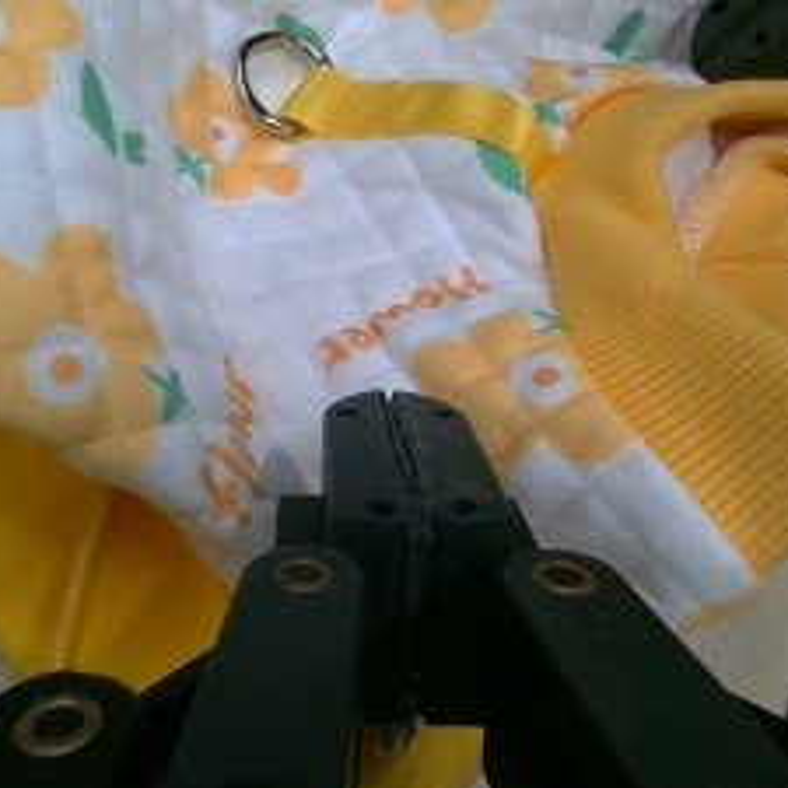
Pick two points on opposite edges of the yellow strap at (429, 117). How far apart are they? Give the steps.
Actual size ≈ 4.8 cm
Endpoints: (296, 91), (547, 140)
Apparent size = √((547 − 296)² + (140 − 91)²) = 256 px
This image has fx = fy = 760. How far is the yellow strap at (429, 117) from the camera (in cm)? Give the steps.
Depth = focal length × actual size ÷ apparent size = 760 × 4.8 ÷ 256 = 14.2 cm
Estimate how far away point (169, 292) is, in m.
0.101
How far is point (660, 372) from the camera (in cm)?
10.1
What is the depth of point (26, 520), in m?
0.095
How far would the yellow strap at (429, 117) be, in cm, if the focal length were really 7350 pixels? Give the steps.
Depth = focal length × actual size ÷ apparent size = 7350 × 4.8 ÷ 256 = 137.8 cm
